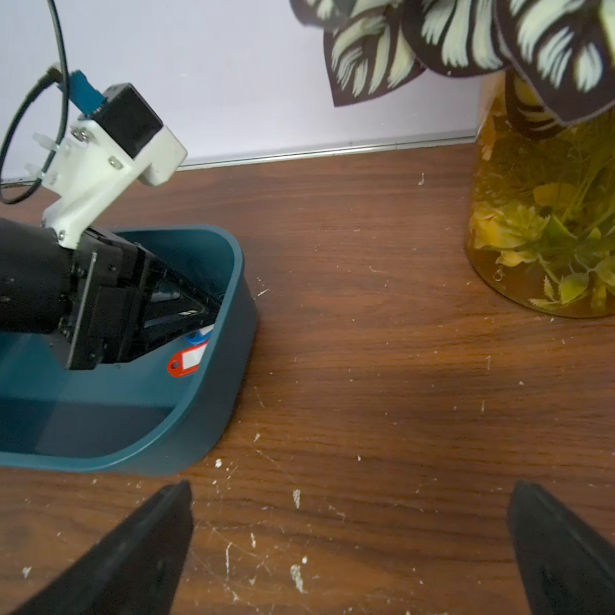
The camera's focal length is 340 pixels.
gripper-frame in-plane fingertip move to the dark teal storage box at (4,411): 26.8 centimeters left / 10.5 centimeters down
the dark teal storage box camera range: 27.7 centimeters
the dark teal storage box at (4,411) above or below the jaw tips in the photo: above
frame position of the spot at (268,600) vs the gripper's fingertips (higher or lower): lower
